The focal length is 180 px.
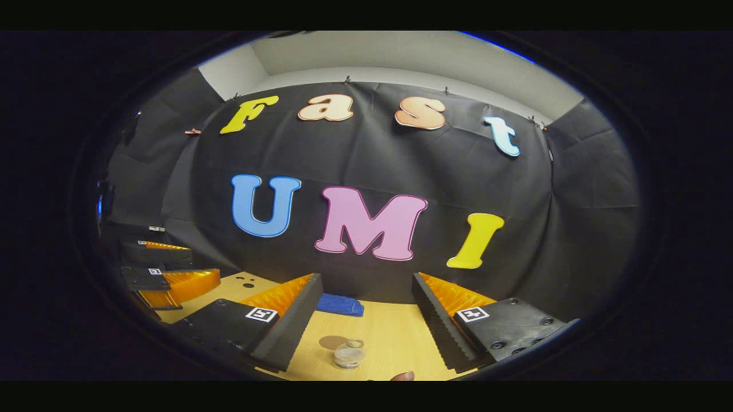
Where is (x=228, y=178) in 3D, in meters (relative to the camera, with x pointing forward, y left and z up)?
(0.566, 0.637, 0.217)

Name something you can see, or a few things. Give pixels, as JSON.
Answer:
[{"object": "small clear water bottle", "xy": [348, 353]}]

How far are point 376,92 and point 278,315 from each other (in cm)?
79.1

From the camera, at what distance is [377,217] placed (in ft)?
1.92

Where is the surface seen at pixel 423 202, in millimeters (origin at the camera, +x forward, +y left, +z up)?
(570, -193, 66)

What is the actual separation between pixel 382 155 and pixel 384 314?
2.409 ft

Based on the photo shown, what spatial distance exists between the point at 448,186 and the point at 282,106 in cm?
83.3

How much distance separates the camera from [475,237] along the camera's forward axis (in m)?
0.58

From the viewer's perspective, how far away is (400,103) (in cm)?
51.1

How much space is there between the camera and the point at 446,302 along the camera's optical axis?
89mm

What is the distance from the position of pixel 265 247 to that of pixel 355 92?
84.1cm

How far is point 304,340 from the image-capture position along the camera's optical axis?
0.39 m

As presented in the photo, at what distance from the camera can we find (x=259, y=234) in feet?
2.04

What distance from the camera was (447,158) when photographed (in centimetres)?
52.7

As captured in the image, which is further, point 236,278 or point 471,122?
point 236,278

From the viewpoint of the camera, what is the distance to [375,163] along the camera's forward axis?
548 mm
